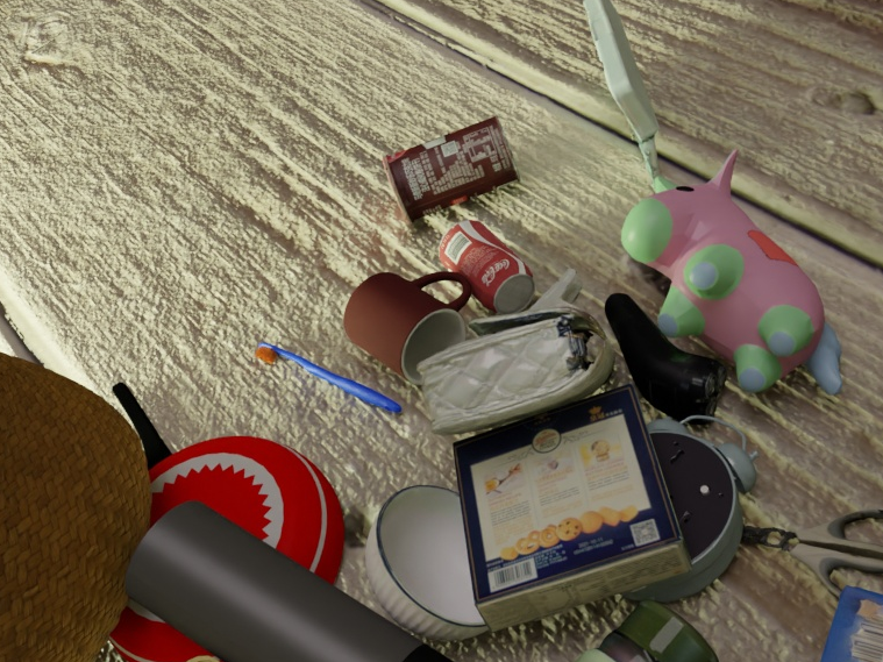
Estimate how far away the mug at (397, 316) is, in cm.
94.0
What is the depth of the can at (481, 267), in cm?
96.9
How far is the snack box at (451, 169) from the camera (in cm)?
105.3
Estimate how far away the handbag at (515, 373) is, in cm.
79.9
